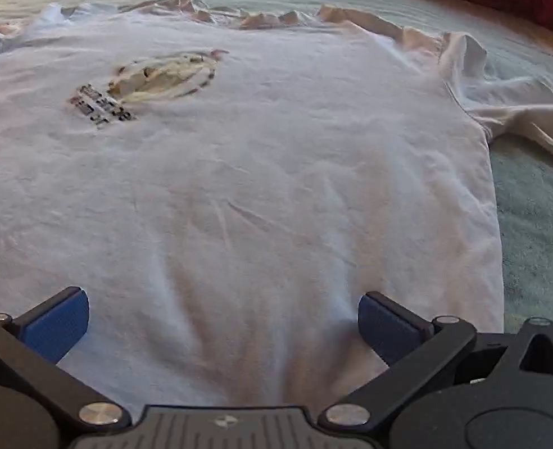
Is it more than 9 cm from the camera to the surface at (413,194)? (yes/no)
yes

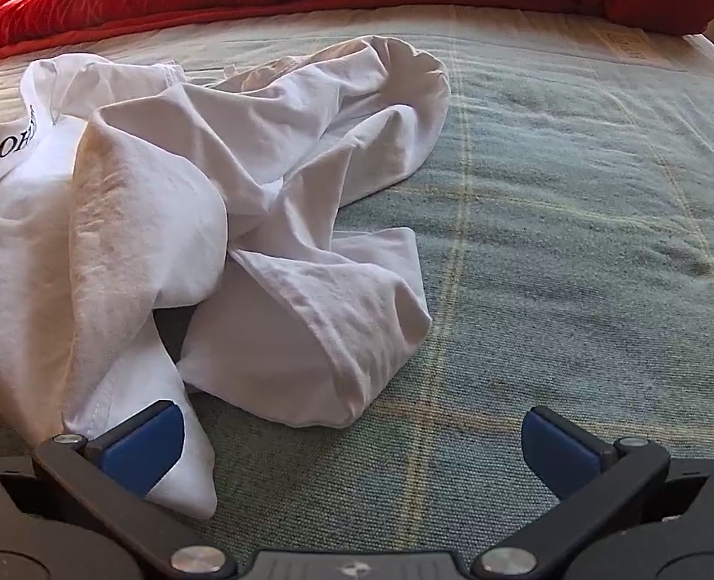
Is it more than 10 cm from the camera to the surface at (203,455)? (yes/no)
yes

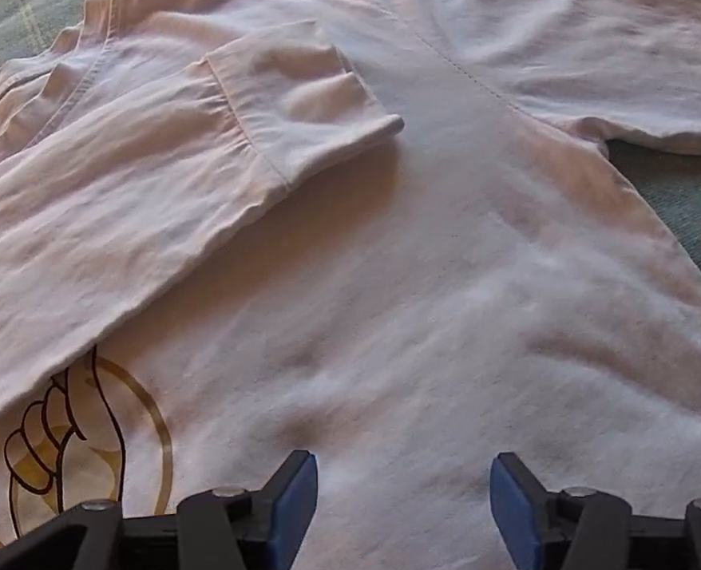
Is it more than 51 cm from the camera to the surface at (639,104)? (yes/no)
no

